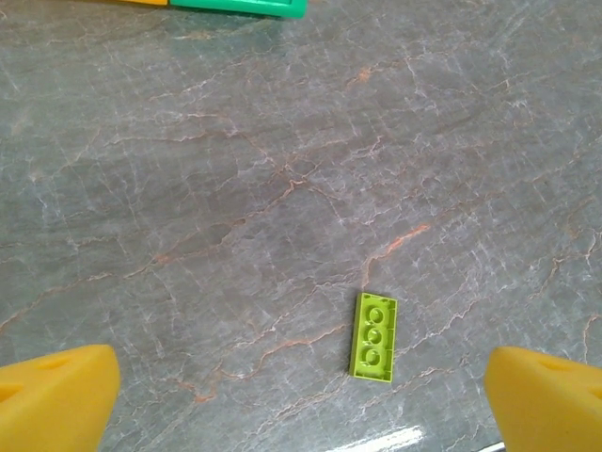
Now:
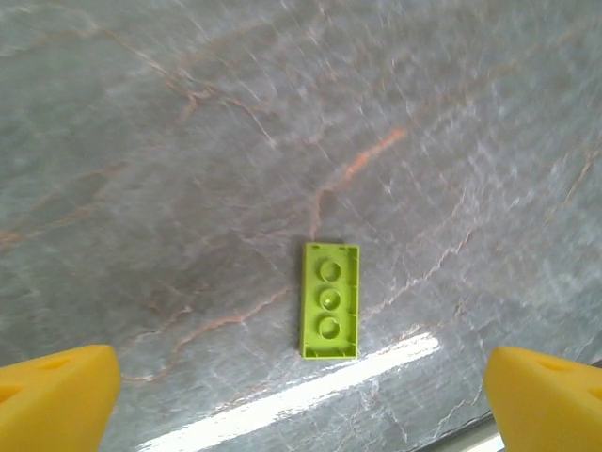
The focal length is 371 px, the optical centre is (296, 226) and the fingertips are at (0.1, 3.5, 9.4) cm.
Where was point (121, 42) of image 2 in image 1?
[251, 142]
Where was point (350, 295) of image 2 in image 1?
[388, 336]
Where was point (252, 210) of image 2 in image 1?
[324, 265]
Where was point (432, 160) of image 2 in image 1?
[446, 248]
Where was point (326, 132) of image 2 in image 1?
[377, 219]
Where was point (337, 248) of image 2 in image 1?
[381, 299]
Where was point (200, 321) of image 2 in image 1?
[281, 339]
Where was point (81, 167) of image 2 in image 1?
[216, 218]
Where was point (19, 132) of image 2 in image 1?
[181, 190]
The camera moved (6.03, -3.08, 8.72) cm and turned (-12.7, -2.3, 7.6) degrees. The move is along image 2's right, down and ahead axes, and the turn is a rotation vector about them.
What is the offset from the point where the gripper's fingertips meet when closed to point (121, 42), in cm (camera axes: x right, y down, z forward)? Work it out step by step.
In image 1: (251, 142)
Lens distortion: small
With the camera's turn undone = (251, 142) rotated by (12.7, 2.3, -7.6) degrees = (246, 57)
Shift in x = 246 - 121 = 125 px
Pixels from centre = 246 - 296 = -50 px
Depth = (focal length * move right - pixels from centre * move ahead) / shift = (371 * 6.03 - (-50) * 8.72) / 125 = (2237.13 - (-436)) / 125 = 2673.13 / 125 = 21.4 cm
Right of the camera = (x - centre x) * depth / focal length = (121 - 296) * 21.4 / 371 = -10.1 cm
Down from the camera = (y - centre y) * depth / focal length = (42 - 226) * 21.4 / 371 = -10.6 cm
From the fingertips = (right, down, depth) - fingertips = (-10.1, -10.6, 21.4) - (0.1, 3.5, 9.4) = (-10.2, -14.1, 12.0) cm
Between the fingers? no
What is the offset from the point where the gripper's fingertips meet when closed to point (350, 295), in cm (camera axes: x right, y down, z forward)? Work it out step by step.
In image 1: (388, 336)
Lens distortion: small
With the camera's turn undone = (388, 336) rotated by (12.7, 2.3, -7.6) degrees = (408, 238)
Shift in x = 408 - 350 = 58 px
Pixels from centre = 408 - 296 = 112 px
Depth = (focal length * move right - pixels from centre * move ahead) / shift = (371 * 6.03 - 112 * 8.72) / 58 = (2237.13 - 976.64) / 58 = 1260.49 / 58 = 21.7 cm
Right of the camera = (x - centre x) * depth / focal length = (350 - 296) * 21.7 / 371 = 3.2 cm
Down from the camera = (y - centre y) * depth / focal length = (295 - 226) * 21.7 / 371 = 4.0 cm
From the fingertips = (right, down, depth) - fingertips = (3.2, 4.0, 21.7) - (0.1, 3.5, 9.4) = (3.1, 0.5, 12.3) cm
Between the fingers? no
